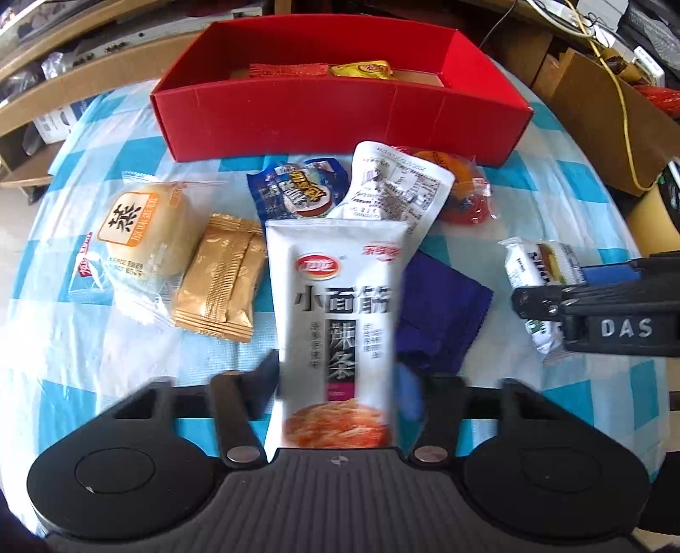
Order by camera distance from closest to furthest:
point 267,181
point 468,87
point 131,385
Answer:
1. point 131,385
2. point 267,181
3. point 468,87

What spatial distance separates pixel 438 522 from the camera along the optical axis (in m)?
0.04

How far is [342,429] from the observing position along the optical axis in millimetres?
128

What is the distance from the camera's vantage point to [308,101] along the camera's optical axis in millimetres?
186

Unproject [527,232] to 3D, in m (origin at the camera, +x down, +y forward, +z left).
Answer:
(-0.043, 0.220, -0.150)

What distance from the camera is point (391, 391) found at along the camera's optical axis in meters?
0.13

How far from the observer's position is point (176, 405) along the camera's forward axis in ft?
0.26

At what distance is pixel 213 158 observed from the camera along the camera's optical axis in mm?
225

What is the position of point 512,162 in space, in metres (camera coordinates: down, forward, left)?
(-0.118, 0.254, -0.165)

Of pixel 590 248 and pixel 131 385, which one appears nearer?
pixel 131 385

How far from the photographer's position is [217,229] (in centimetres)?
18.8

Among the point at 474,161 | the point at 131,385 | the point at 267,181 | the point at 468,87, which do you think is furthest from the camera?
the point at 468,87

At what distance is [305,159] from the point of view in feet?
0.76

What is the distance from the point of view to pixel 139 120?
0.25 meters

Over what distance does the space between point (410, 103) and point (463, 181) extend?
6.5 cm

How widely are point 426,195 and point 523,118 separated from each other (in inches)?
4.68

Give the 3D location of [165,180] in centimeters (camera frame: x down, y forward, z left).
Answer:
(-8.3, 21.3, 13.6)

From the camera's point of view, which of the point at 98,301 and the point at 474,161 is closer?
the point at 98,301

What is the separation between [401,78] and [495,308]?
28.0cm

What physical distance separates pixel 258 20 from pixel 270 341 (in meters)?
0.34

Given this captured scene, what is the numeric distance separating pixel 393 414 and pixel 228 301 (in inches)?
3.97

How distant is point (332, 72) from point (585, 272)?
1.006ft
